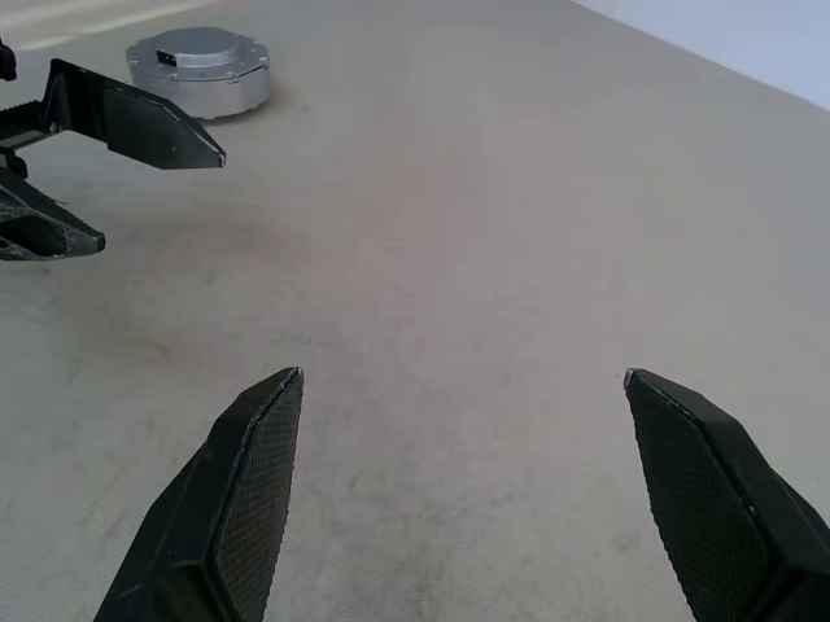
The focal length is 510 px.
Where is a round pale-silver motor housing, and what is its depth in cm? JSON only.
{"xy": [209, 70], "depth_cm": 34.2}
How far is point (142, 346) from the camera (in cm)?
20.2
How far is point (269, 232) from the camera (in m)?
0.265
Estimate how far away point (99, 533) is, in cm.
15.1
